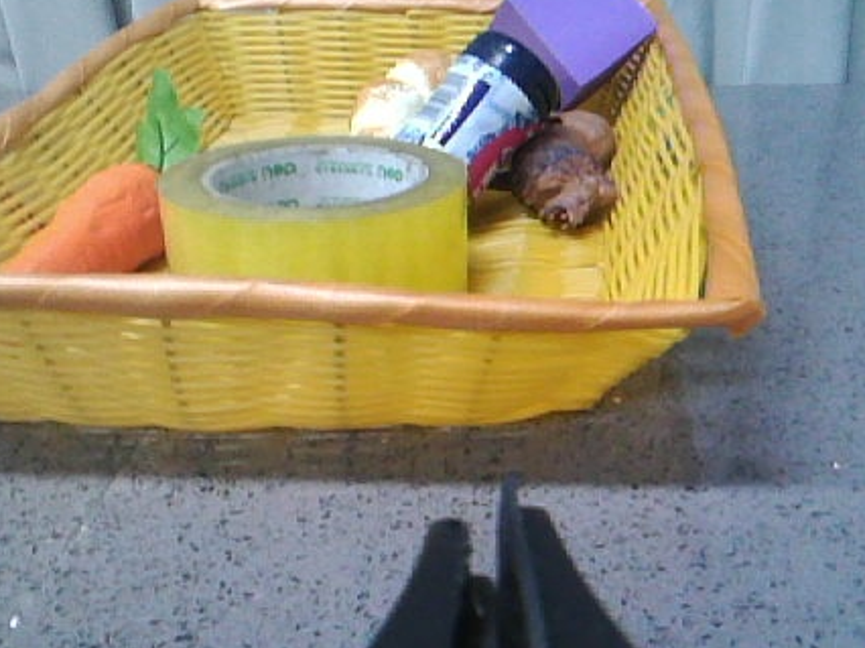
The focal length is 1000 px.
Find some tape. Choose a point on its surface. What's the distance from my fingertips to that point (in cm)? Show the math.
Where the fingertips would meet: at (498, 594), depth: about 11.7 cm
Tape: at (305, 210), depth: about 32.5 cm
Ahead = object depth - fingertip depth = 32.5 - 11.7 = 20.8 cm
Right of the fingertips: about -5.7 cm
Down from the fingertips: about -6.7 cm
Distance = sqrt(ahead^2 + right^2 + down^2) = sqrt(20.8^2 + (-5.7)^2 + (-6.7)^2) = 22.6 cm
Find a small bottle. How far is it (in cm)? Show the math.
Location: (494, 98)
Edge pixels: (445, 79), (521, 141)
Size in pixels = sqrt((521 - 445)^2 + (141 - 79)^2) = 98 px
Actual size: about 4.2 cm
Depth = focal length * actual size / size in pixels = 1000 * 4.2 / 98 = 42.9 cm
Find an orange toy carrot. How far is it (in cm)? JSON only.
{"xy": [106, 230], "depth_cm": 37.4}
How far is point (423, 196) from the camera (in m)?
0.342
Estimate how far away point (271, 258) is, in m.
0.319
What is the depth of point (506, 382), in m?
0.288
